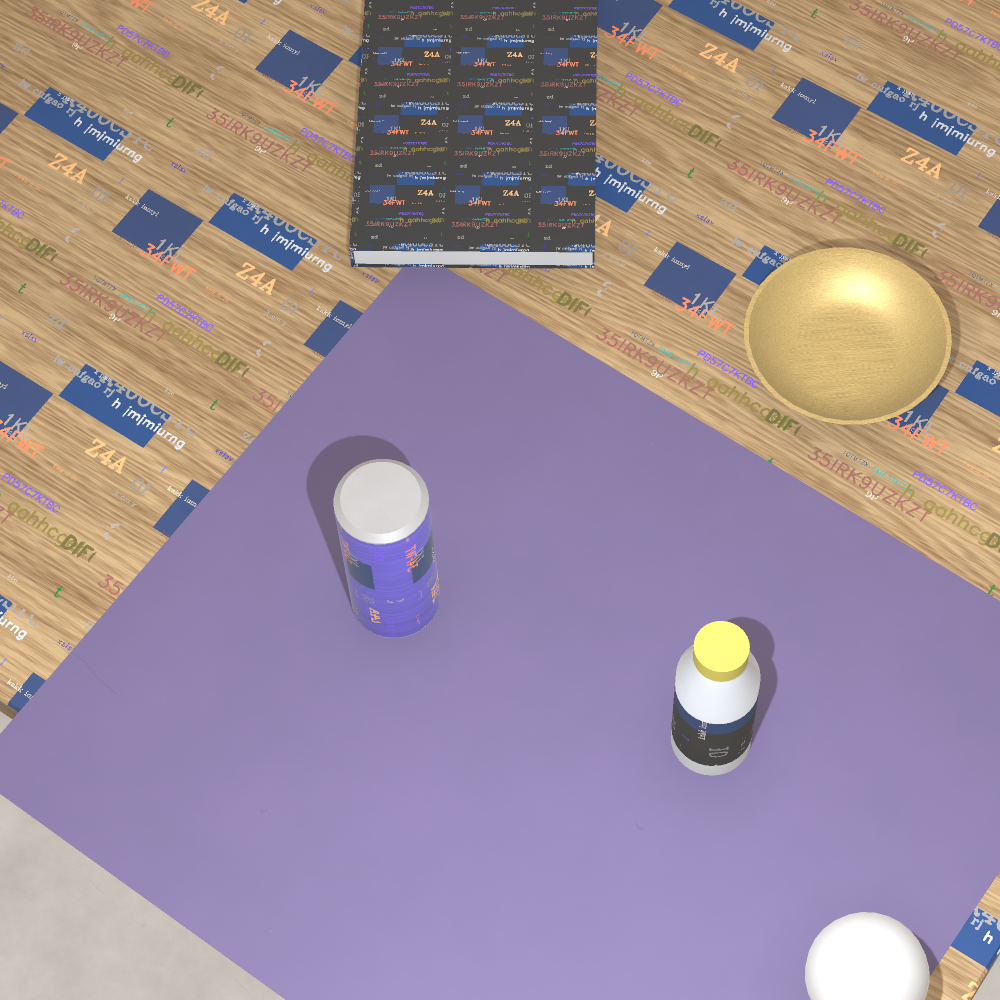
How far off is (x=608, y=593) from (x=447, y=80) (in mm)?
379

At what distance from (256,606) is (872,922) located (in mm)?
415

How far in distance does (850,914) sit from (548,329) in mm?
434

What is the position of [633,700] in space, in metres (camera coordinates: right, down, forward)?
(0.078, 0.117, 1.497)

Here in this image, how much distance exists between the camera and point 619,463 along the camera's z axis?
157.0 cm

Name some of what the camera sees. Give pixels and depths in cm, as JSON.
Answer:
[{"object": "ball", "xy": [866, 961], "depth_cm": 135.3}, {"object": "bottle", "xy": [715, 700], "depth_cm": 138.7}]

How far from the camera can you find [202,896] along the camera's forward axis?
1.450m

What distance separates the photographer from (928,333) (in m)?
1.588

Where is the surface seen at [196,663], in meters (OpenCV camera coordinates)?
(-0.180, 0.097, 1.516)

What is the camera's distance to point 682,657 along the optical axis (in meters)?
1.407

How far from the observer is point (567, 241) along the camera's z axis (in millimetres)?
1622

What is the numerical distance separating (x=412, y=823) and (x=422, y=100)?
0.494 meters

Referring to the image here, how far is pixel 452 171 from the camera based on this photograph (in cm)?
165.0

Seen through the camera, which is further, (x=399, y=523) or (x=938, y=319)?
(x=938, y=319)

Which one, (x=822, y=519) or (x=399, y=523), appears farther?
(x=822, y=519)

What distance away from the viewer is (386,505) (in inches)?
55.52

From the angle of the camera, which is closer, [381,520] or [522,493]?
[381,520]

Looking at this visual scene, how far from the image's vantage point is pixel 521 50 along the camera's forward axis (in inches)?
66.63
